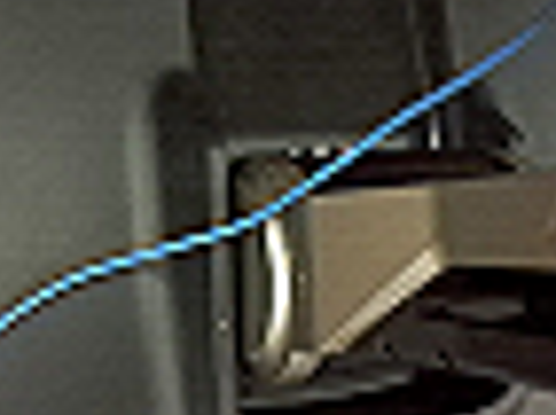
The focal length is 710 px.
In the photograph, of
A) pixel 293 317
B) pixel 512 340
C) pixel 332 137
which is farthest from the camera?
pixel 332 137

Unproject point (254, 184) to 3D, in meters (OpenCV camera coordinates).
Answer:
(-0.012, -0.012, 0.356)

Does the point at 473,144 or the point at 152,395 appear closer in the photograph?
the point at 152,395

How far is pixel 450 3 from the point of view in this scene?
49.3 cm

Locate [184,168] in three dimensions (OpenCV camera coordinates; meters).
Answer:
(-0.053, -0.022, 0.401)

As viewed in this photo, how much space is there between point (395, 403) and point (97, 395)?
0.19 m

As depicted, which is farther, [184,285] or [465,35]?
[465,35]

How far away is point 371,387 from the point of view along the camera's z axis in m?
0.47

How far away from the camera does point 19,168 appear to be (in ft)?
1.28

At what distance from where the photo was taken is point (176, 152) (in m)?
0.40

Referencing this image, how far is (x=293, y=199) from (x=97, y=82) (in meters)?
0.15

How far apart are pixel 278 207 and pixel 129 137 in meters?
0.12

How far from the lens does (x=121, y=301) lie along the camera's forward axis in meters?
0.40

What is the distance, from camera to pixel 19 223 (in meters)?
0.39

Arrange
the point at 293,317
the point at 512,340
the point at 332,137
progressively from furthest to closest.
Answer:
the point at 332,137
the point at 293,317
the point at 512,340

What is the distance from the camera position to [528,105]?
514 mm

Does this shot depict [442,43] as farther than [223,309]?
Yes

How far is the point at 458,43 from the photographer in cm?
49.2

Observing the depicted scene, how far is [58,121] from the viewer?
0.40 meters

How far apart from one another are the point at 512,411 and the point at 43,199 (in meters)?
0.31

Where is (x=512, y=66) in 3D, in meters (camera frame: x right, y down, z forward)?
(0.168, -0.101, 0.511)

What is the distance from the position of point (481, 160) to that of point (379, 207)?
0.408ft
